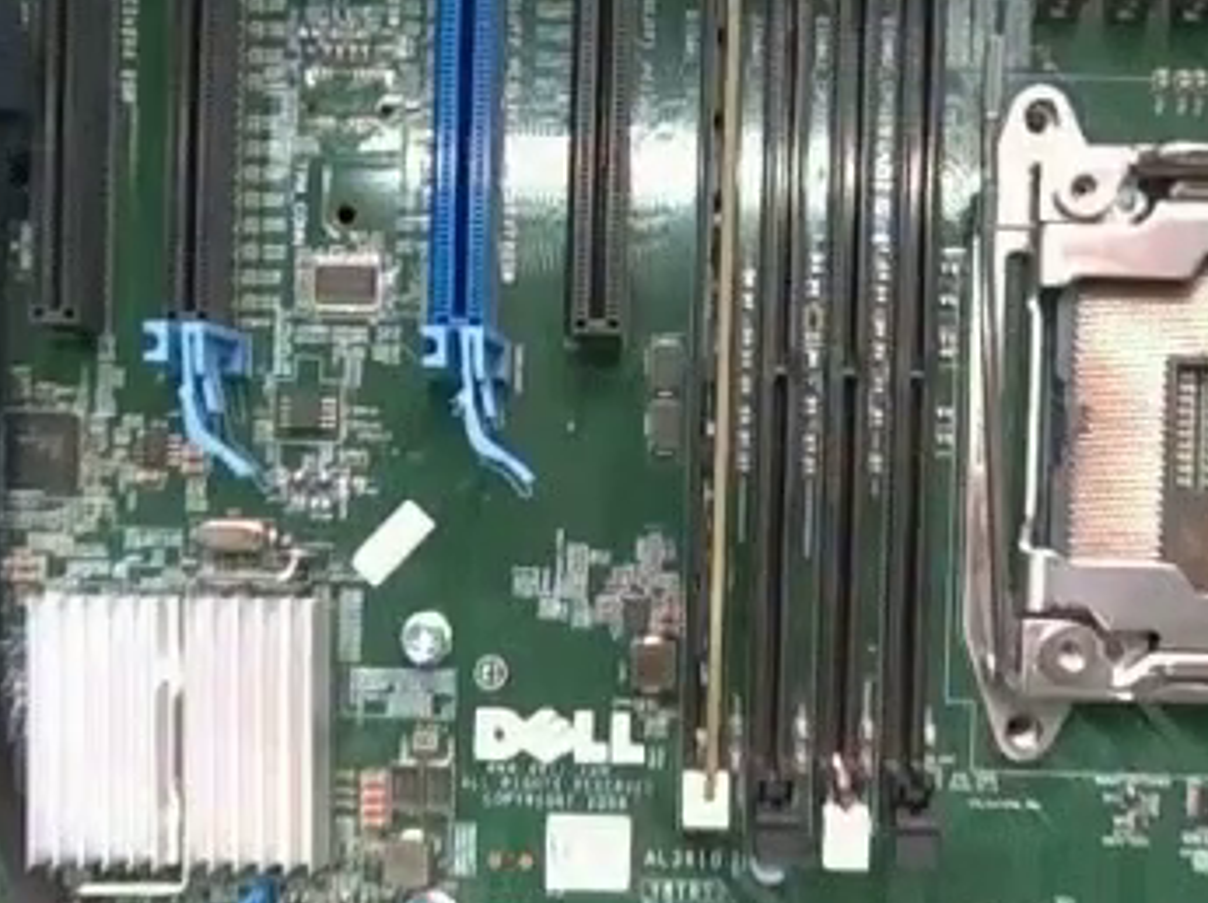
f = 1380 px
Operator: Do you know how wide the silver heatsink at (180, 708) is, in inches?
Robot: 1.8 inches
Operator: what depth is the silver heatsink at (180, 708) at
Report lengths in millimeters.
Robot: 210 millimeters
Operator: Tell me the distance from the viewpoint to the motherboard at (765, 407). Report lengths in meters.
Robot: 0.211 meters
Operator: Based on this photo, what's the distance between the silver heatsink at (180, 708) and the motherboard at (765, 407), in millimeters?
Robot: 100 millimeters
